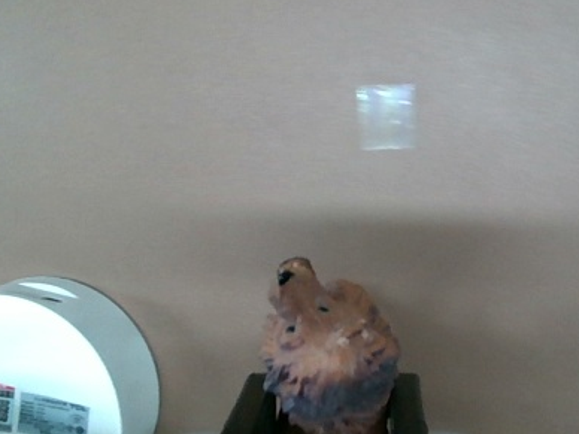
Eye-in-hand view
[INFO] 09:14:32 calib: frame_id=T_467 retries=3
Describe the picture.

A dark gripper holds an orange-brown animal figurine over a plain tan surface, with a round white and grey object at the lower left and a small clear plastic square further up.

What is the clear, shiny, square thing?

It looks like a small piece of clear plastic, such as a bit of tape or film.

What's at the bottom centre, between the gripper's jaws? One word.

Figurine

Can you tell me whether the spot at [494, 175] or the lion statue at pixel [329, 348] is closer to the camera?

the lion statue at pixel [329, 348]

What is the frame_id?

It's T_467

